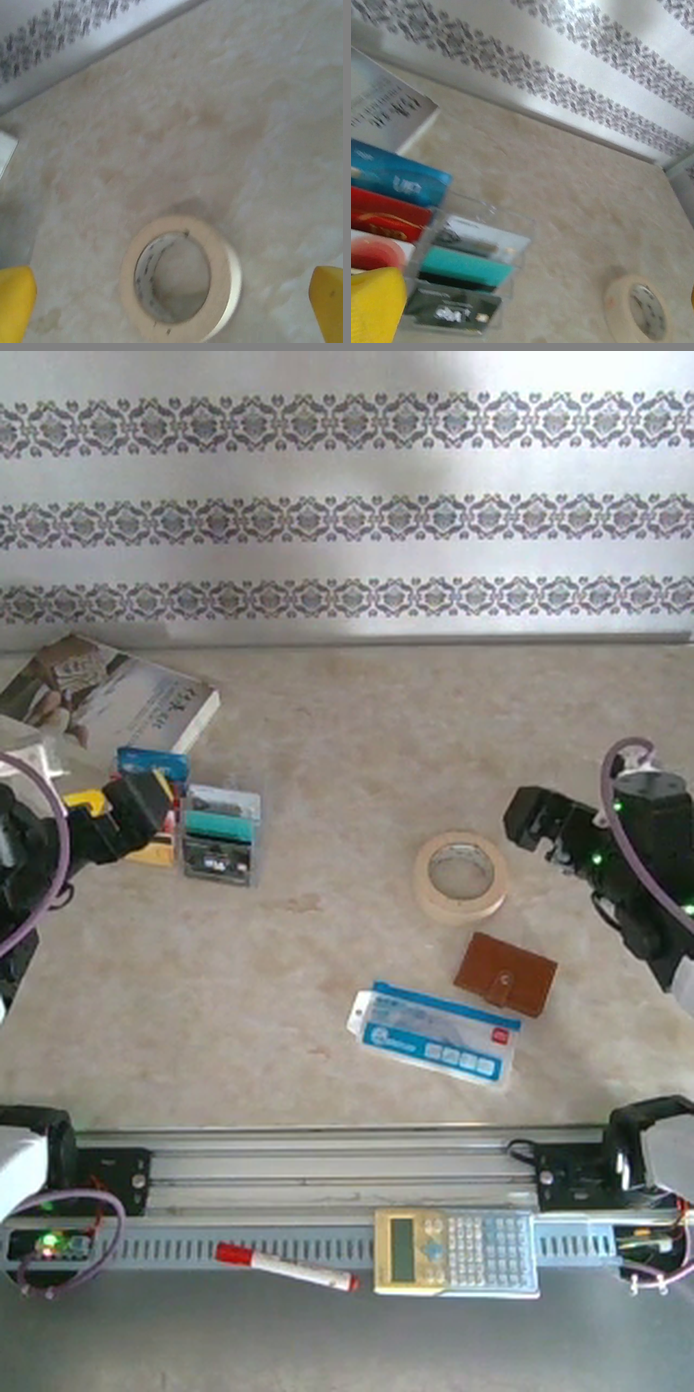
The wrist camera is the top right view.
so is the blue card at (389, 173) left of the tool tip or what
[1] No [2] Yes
[2]
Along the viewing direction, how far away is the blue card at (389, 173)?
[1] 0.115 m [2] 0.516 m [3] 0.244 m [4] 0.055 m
[3]
